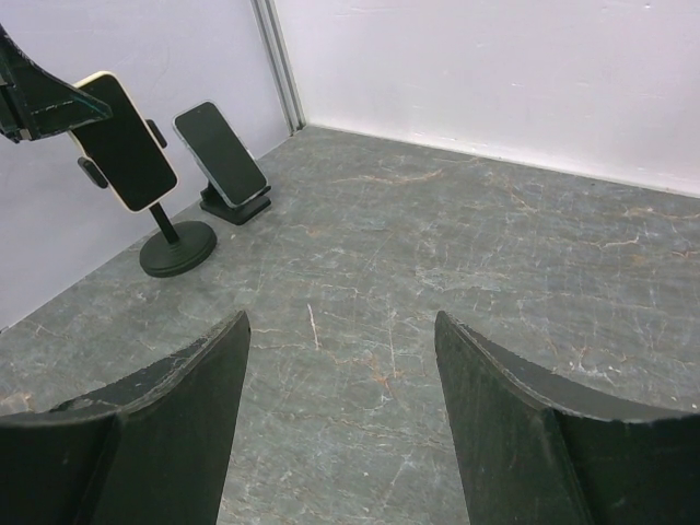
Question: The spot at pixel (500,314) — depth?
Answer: Around 17.1 inches.

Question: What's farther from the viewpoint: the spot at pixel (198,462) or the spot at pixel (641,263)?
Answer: The spot at pixel (641,263).

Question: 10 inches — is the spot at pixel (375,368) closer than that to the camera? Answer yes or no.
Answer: No.

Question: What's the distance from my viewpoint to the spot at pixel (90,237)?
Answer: Around 27.3 inches.

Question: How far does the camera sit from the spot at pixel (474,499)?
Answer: Around 4.2 inches.

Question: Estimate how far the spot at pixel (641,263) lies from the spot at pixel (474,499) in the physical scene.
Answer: Around 17.6 inches.

